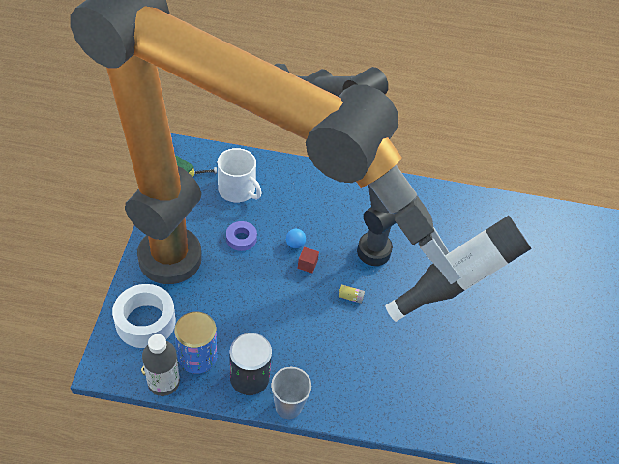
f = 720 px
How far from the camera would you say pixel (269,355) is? 4.2 feet
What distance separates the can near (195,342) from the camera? 4.2 feet
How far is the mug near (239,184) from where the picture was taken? 5.2 feet
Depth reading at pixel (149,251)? 4.9 feet
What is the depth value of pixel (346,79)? 4.3 feet
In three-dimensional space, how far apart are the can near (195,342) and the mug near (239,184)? 1.4 feet
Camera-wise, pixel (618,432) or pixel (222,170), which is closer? pixel (618,432)
